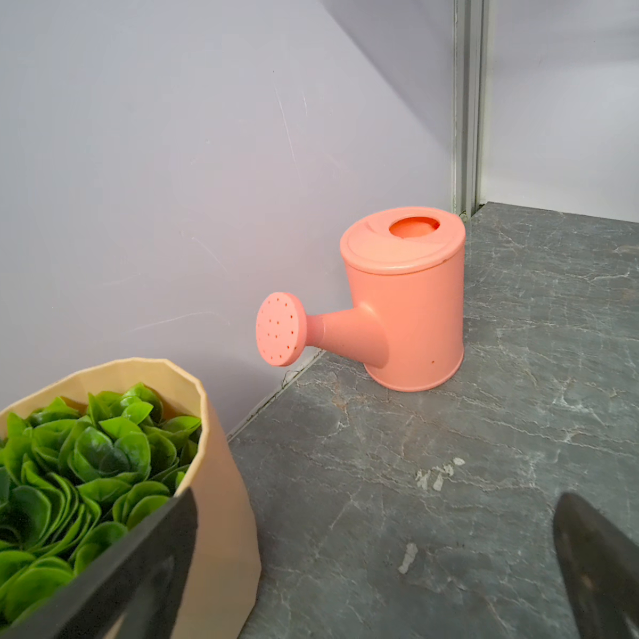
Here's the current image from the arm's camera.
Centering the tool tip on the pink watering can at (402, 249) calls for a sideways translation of 2.8 cm to the right.
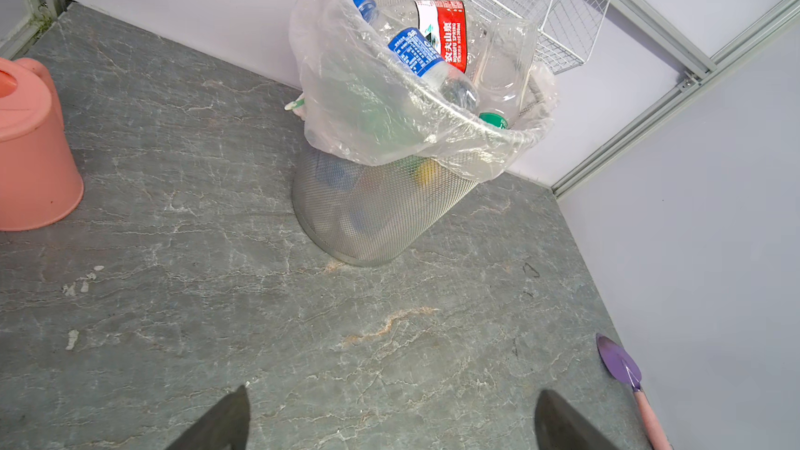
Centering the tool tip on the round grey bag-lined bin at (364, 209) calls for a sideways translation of 2.1 cm to the left.
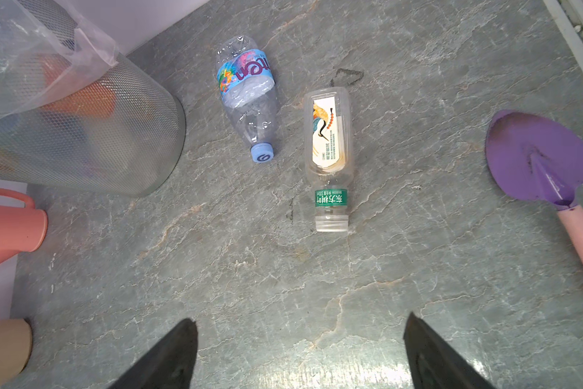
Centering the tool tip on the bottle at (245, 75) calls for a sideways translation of 8.4 cm to the left.
